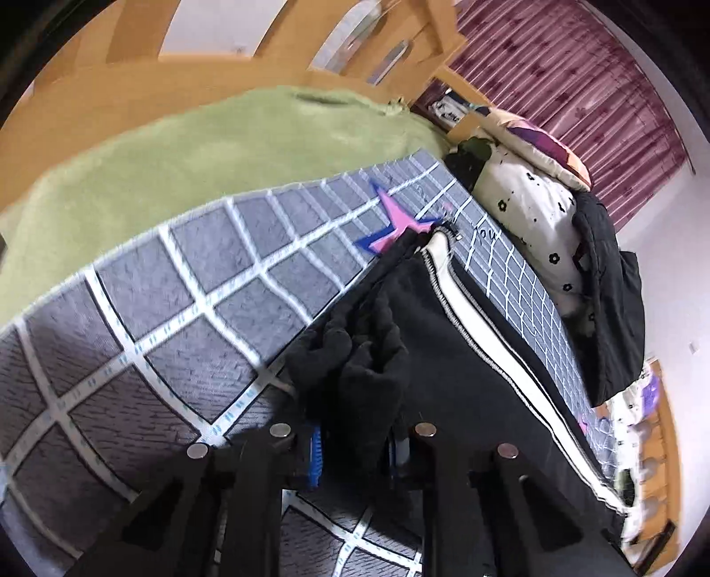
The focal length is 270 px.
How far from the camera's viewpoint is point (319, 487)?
0.308 feet

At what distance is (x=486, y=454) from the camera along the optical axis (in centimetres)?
6.8

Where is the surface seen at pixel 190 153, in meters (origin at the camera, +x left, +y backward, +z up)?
(0.107, -0.137, 0.103)

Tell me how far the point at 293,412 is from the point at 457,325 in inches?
5.76

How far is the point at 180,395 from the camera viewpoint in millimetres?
80

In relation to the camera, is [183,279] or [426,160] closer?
[183,279]

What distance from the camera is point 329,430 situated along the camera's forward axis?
103 mm

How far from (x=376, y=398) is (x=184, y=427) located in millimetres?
69

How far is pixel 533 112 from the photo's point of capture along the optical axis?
1.371m

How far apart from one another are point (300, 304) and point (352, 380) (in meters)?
0.057

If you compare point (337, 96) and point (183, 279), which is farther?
point (337, 96)

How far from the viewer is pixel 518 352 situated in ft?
0.811

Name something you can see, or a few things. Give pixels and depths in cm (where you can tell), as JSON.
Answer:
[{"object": "pants", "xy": [444, 333], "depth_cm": 18.7}, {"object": "maroon curtain", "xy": [577, 80]}, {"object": "bedspread", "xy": [200, 289], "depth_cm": 10.3}, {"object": "green blanket", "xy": [178, 151], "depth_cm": 13.1}]

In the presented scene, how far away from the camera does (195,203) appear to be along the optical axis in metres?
0.123

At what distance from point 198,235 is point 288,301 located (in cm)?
5.6

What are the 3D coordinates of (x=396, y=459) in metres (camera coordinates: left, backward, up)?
(-0.014, -0.073, -0.046)

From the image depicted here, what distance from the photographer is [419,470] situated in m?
0.070

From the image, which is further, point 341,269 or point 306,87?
point 306,87
